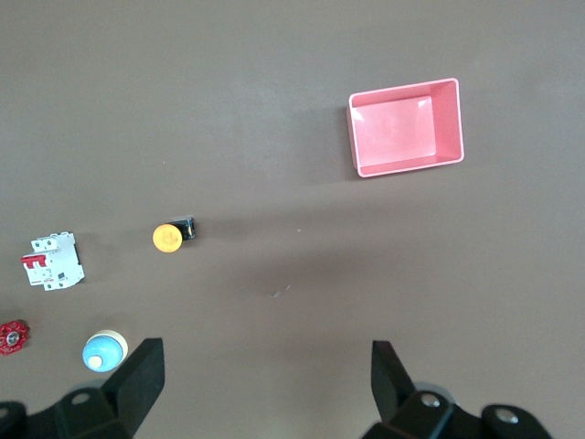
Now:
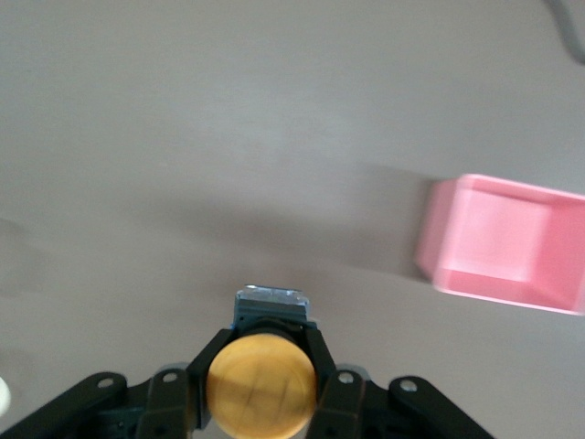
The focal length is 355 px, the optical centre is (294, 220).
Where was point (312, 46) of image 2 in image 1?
[228, 50]
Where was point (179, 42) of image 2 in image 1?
[145, 81]
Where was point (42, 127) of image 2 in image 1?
[85, 166]
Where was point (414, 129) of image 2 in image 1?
[316, 78]
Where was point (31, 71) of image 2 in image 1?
[67, 135]
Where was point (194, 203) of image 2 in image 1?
[193, 180]
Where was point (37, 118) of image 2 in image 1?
[80, 162]
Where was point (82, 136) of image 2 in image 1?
[110, 163]
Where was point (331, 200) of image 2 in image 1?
[279, 146]
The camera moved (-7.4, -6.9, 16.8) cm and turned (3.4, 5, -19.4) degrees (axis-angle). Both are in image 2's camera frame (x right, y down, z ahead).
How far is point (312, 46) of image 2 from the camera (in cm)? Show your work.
Match in image 1: (228, 50)
Lens distortion: small
Without the rotation = (228, 50) rotated by (-3.4, -5, 19.4) degrees = (255, 56)
Disparity in x = 255 - 312 = -57 px
Pixels from centre = 255 - 294 = -39 px
Depth = (focal length * move right - pixels from centre * move ahead) / disparity = (355 * (-7.4) - (-39) * 16.8) / (-57) = (-2627 - (-655.2)) / (-57) = -1971.8 / (-57) = 34.6 cm
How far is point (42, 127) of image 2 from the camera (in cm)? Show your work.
Match in image 1: (85, 166)
Lens distortion: small
Without the rotation = (85, 166) rotated by (-3.4, -5, 19.4) degrees = (73, 111)
Disparity in x = 73 - 42 = 31 px
Pixels from centre = 73 - 294 = -221 px
Depth = (focal length * move right - pixels from centre * move ahead) / disparity = (355 * (-7.4) - (-221) * 16.8) / 31 = (-2627 - (-3712.8)) / 31 = 1085.8 / 31 = 35.0 cm
